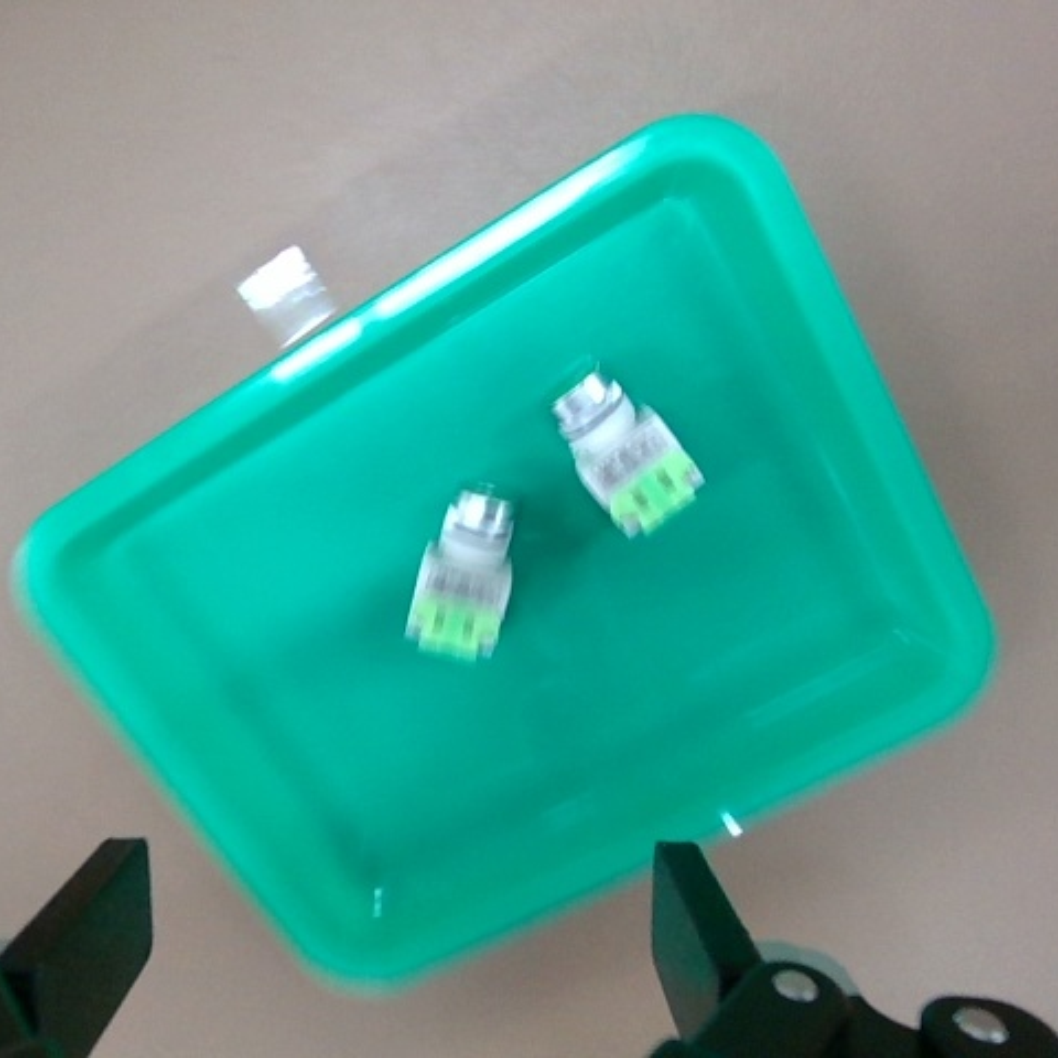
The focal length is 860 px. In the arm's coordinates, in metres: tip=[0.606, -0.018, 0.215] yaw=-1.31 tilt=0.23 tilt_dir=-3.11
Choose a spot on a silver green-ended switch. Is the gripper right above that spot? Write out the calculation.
Silver green-ended switch: pixel (463, 578)
Going straight down, the gripper lands at: (455, 553)
Gap right in the image ≈ 0.003 m
Gap up in the image ≈ -0.009 m
Image right, in the arm's axes = (cos(yaw), sin(yaw)) = (cos(-1.31), sin(-1.31)) = (0.258, -0.966)
Image up, in the arm's axes = (-sin(yaw), cos(yaw)) = (0.966, 0.258)
Move = gap right × image right + gap up × image up = 0.003 × (0.258, -0.966) + (-0.009) × (0.966, 0.258) = (-0.008, -0.005) m
New position = tip + move = (0.606, -0.018) + (-0.008, -0.005) = (0.598, -0.023) m
Distance to move = √((-0.008)² + (-0.005)²) = 0.009 m
Lined up (within 0.02 m)? 0.009 < 0.02, so yes
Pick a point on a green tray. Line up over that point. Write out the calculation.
Green tray: pixel (411, 803)
Going straight down, the gripper lands at: (455, 553)
Gap right in the image ≈ -0.025 m
Gap up in the image ≈ -0.130 m
Image right, in the arm's axes = (cos(yaw), sin(yaw)) = (cos(-1.31), sin(-1.31)) = (0.258, -0.966)
Image up, in the arm's axes = (-sin(yaw), cos(yaw)) = (0.966, 0.258)
Move = gap right × image right + gap up × image up = -0.025 × (0.258, -0.966) + (-0.130) × (0.966, 0.258) = (-0.132, -0.009) m
New position = tip + move = (0.606, -0.018) + (-0.132, -0.009) = (0.474, -0.027) m
Distance to move = √((-0.132)² + (-0.009)²) = 0.132 m
Lined up to begin with (within 0.02 m)? 0.132 ≥ 0.02, so no
